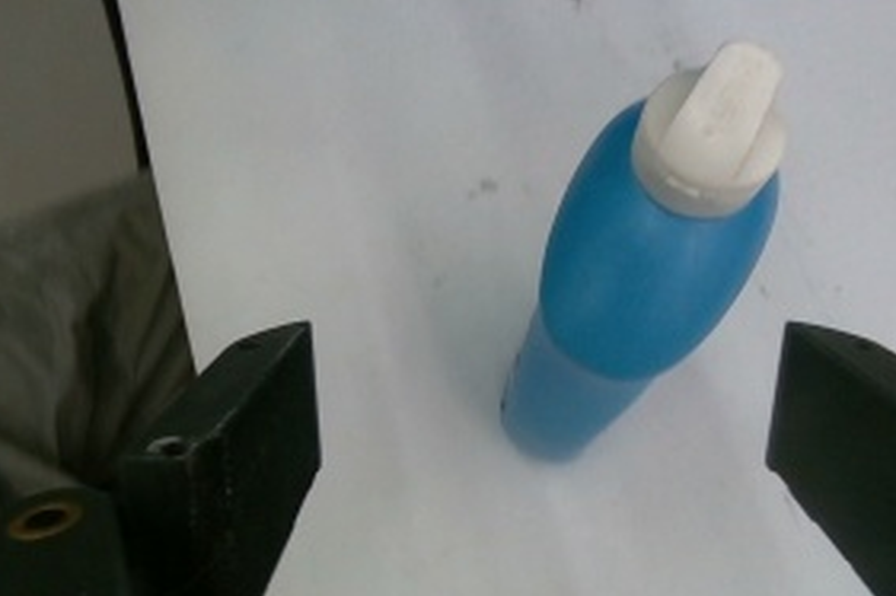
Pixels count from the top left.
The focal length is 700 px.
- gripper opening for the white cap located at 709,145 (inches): 1.2
